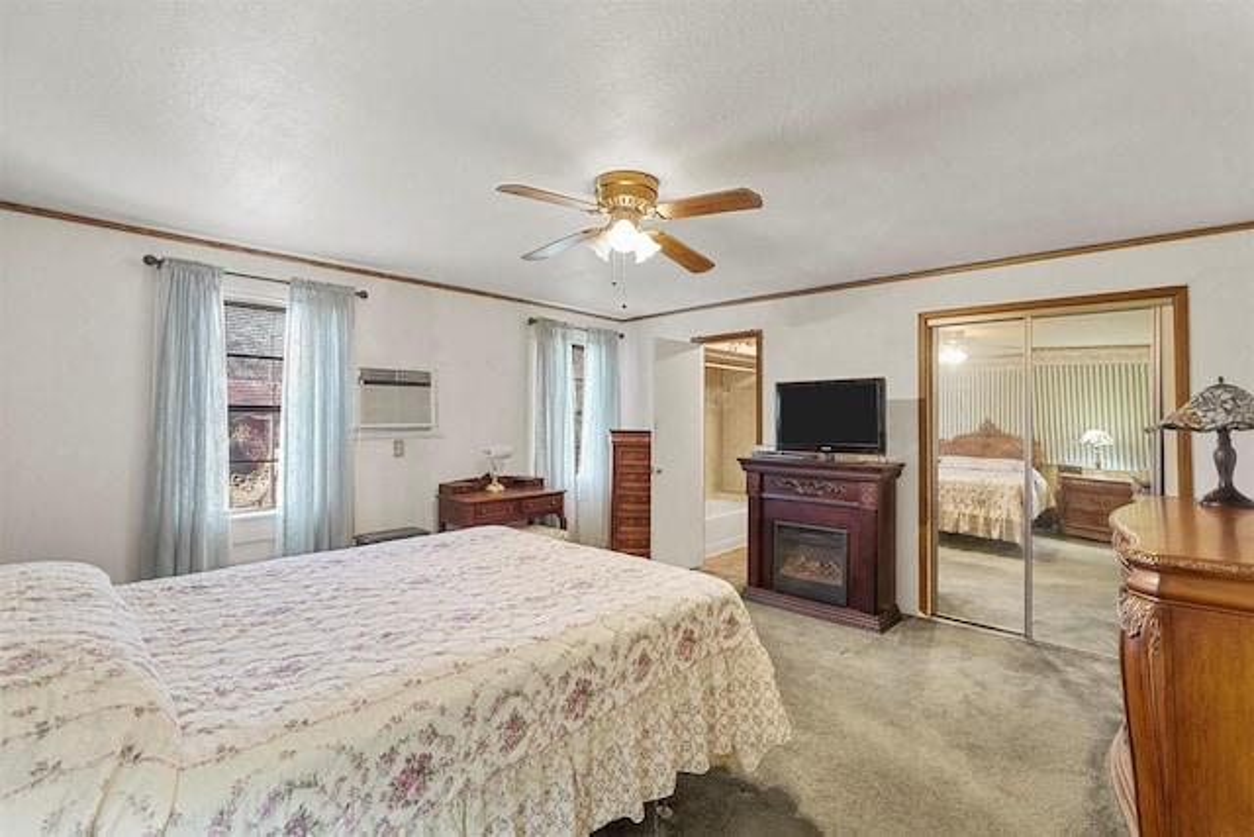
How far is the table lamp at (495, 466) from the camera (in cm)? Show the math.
Opposite edges: (497, 445), (497, 493)
Real size ≈ 37.8 cm
Size in pixels = 493 − 445 = 48 px
Focal length ≈ 570 px
Distance from the camera = focal length × real size ÷ size in pixels = 570 × 37.8 ÷ 48 = 448.9 cm
